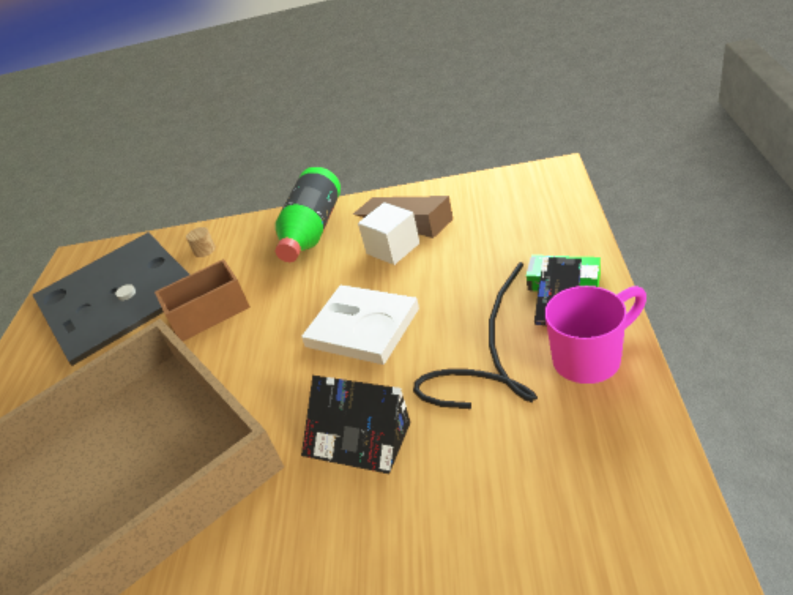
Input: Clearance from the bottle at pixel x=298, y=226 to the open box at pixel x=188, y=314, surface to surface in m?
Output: 0.06 meters.
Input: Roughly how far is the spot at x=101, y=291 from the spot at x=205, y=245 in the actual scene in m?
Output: 0.16 meters.
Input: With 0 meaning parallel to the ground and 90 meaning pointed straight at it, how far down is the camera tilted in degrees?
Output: 40 deg.
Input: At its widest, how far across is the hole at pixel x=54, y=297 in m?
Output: 0.03 meters.
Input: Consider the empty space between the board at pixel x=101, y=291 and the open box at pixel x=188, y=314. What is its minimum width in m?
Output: 0.02 meters.
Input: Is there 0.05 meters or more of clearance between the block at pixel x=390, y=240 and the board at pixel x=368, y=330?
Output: Yes.
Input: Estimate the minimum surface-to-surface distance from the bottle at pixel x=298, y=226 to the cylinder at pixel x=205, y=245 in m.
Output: 0.11 meters.
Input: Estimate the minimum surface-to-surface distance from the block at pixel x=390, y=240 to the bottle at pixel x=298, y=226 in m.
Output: 0.06 meters.
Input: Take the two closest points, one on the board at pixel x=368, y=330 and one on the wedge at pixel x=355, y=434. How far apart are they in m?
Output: 0.07 meters.
